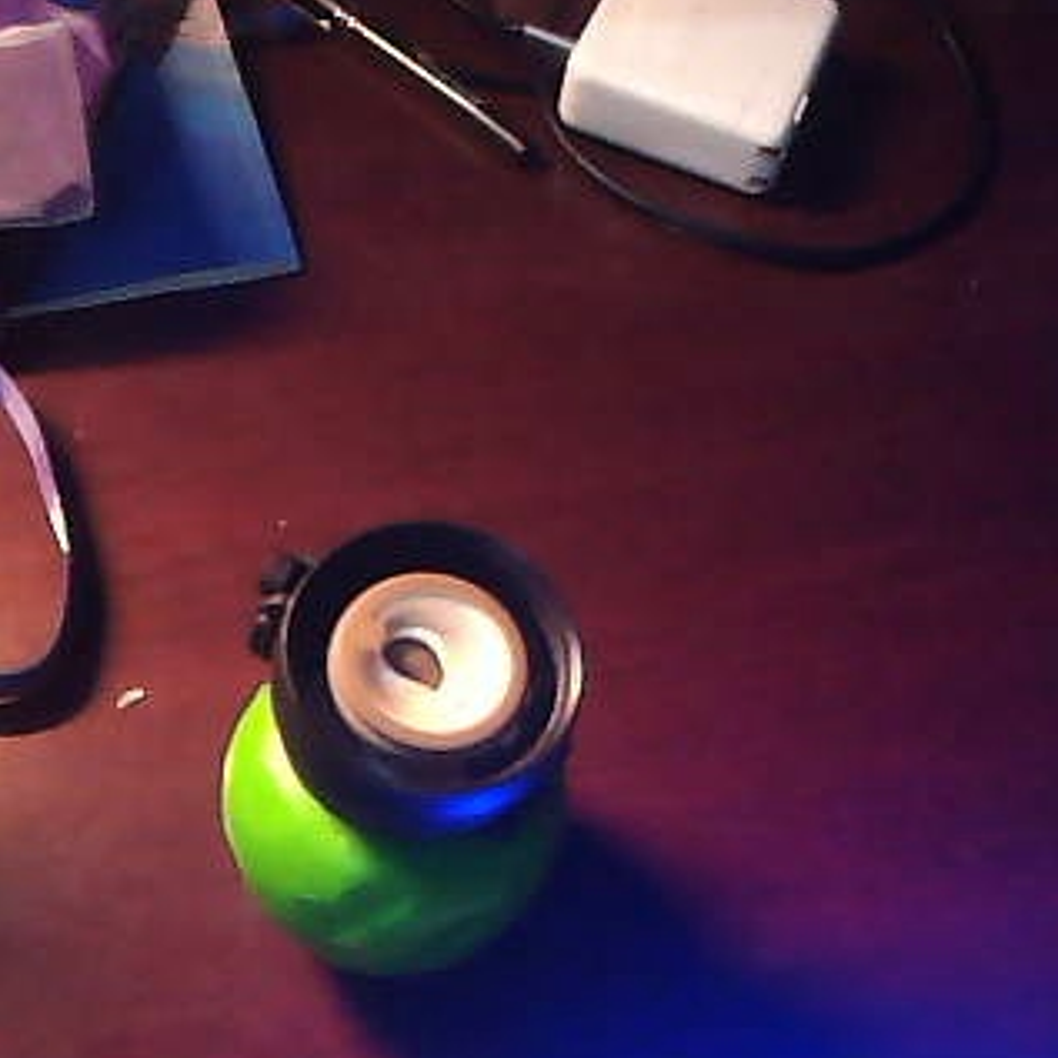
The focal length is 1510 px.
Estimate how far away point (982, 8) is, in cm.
58.9
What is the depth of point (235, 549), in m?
0.448
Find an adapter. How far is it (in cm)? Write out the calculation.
Pixel: (699, 55)
Edge pixels: (589, 21), (804, 101)
Apparent size = sqrt((804 - 589)^2 + (101 - 21)^2) = 229 px
Physical size: about 7.9 cm
Depth = focal length * physical size / apparent size = 1510 * 7.9 / 229 = 52.1 cm
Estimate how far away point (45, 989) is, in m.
0.379
